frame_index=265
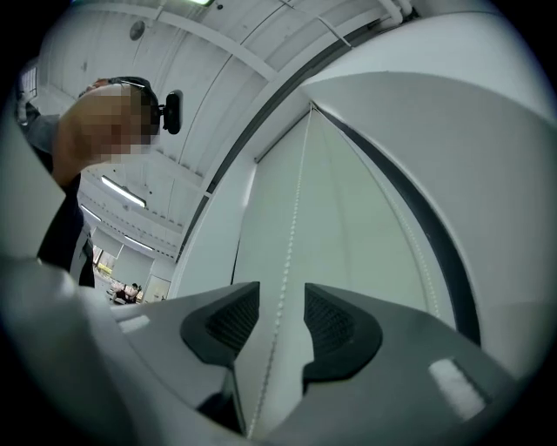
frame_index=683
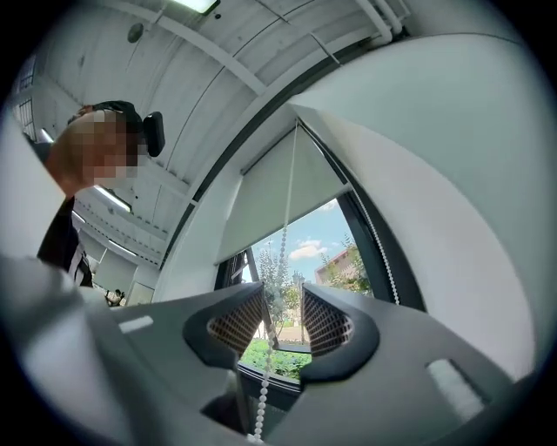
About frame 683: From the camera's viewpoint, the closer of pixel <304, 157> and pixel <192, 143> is pixel <304, 157>.
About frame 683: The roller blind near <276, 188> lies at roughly 0.611 m from the camera.
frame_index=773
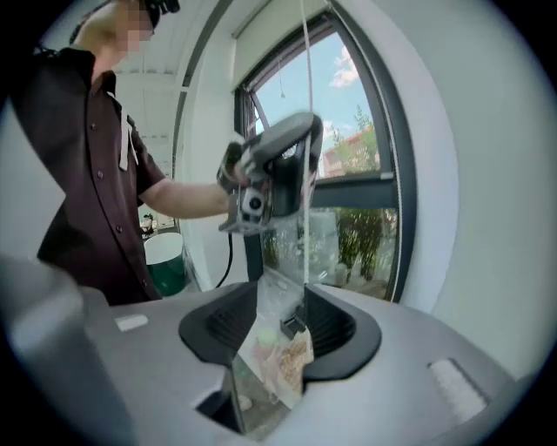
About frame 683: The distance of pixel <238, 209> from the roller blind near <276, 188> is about 0.334 m.
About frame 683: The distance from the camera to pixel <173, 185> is 1.441 m.
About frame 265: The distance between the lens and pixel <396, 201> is 0.218 m.
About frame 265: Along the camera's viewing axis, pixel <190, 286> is 0.445 m out.
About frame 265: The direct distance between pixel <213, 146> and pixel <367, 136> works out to 1.591 m.
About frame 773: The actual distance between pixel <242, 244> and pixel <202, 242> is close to 0.236 m.
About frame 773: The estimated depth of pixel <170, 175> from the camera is 4.010 m.
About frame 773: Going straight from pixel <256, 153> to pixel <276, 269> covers 0.756 m.
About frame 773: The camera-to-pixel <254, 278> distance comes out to 0.797 m.
